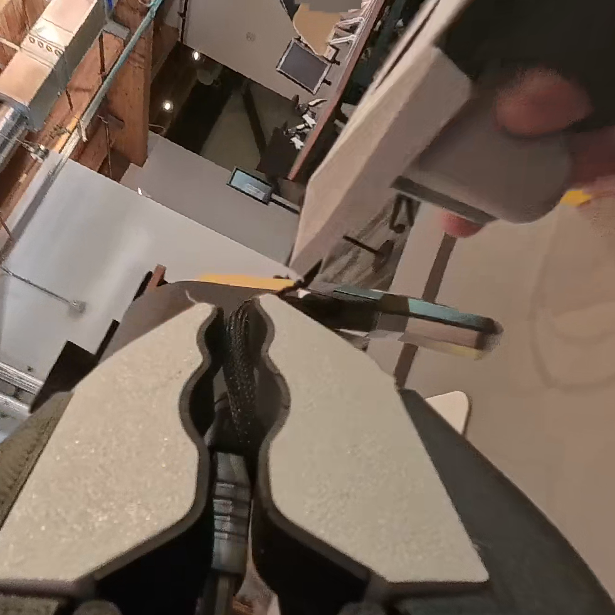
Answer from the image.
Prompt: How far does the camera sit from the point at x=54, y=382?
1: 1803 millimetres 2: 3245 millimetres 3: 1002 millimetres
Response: 1

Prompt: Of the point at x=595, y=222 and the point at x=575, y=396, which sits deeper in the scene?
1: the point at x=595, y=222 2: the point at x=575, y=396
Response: 1

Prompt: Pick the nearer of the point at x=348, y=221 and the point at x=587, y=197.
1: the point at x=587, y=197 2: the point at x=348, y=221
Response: 2

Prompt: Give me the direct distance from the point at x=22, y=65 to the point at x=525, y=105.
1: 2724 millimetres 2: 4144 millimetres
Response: 2

